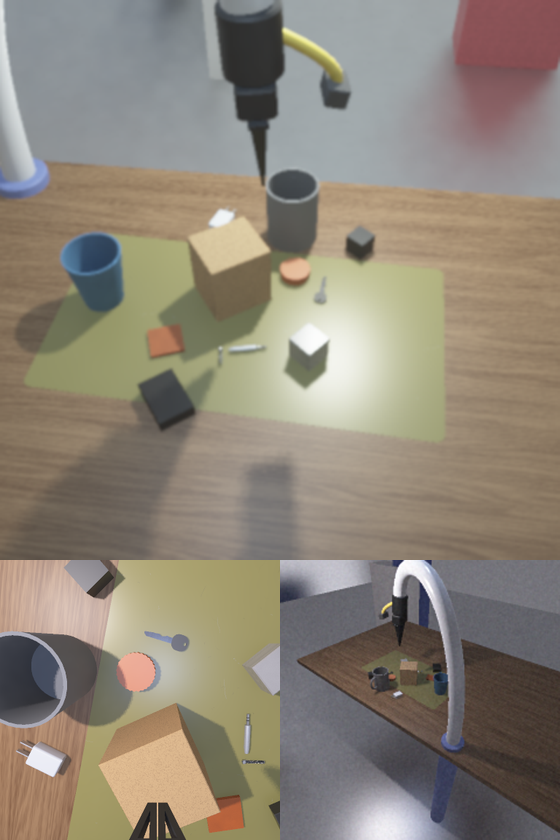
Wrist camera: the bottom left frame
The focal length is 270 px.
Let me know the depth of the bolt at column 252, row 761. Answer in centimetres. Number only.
32.2
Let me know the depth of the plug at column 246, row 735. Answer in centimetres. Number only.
31.3
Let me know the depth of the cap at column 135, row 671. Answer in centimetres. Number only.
30.1
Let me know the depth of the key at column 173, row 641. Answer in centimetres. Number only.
30.0
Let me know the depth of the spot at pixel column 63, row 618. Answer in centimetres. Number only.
30.9
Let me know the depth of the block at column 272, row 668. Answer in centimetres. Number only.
26.4
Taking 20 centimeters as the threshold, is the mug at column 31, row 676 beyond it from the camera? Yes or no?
yes
